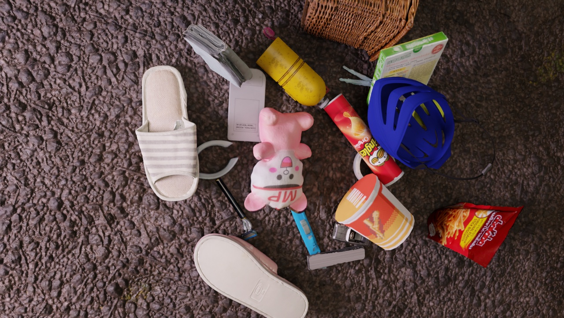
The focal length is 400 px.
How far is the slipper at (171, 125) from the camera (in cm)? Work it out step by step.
Edge pixels: (151, 67), (182, 199)
Physical size across the view ≈ 26.3 cm
Size in pixels = √((182 - 151)² + (199 - 67)²) = 136 px
Distance = focal length · physical size / size in pixels = 400 · 26.3 / 136 = 77.4 cm
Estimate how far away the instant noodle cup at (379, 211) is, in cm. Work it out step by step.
Edge pixels: (348, 190), (402, 243)
Physical size across the view ≈ 15.9 cm
Size in pixels = √((402 - 348)² + (243 - 190)²) = 76 px
Distance = focal length · physical size / size in pixels = 400 · 15.9 / 76 = 83.7 cm
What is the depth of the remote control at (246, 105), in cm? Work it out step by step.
Edge pixels: (250, 68), (246, 141)
Physical size across the view ≈ 15.3 cm
Size in pixels = √((250 - 246)² + (141 - 68)²) = 73 px
Distance = focal length · physical size / size in pixels = 400 · 15.3 / 73 = 83.8 cm
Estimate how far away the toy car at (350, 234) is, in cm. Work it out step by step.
Edge pixels: (333, 230), (370, 242)
Physical size across the view ≈ 8.6 cm
Size in pixels = √((370 - 333)² + (242 - 230)²) = 39 px
Distance = focal length · physical size / size in pixels = 400 · 8.6 / 39 = 88.2 cm
